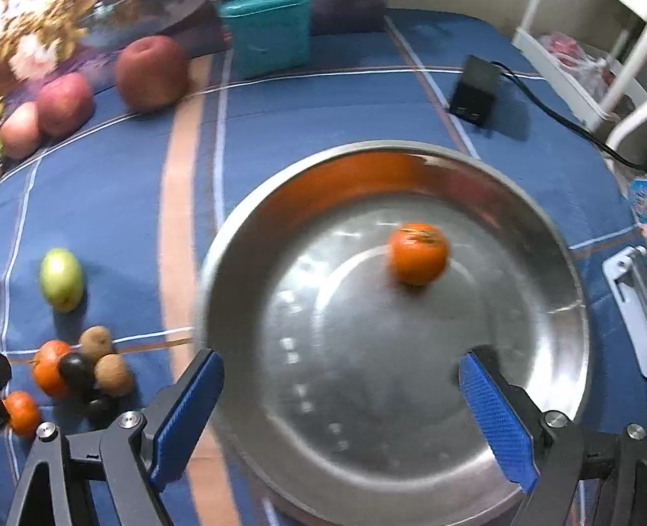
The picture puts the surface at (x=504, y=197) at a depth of 19 cm.
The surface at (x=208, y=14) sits 26 cm from the camera.
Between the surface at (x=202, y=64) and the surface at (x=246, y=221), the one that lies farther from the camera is the surface at (x=202, y=64).
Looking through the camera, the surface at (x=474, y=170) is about 19 cm away.
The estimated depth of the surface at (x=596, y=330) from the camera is 18 cm.
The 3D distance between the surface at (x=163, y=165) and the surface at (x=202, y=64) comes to 16 cm.
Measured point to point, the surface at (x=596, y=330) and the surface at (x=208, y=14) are 47 cm apart.
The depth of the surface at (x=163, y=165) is 23 cm.
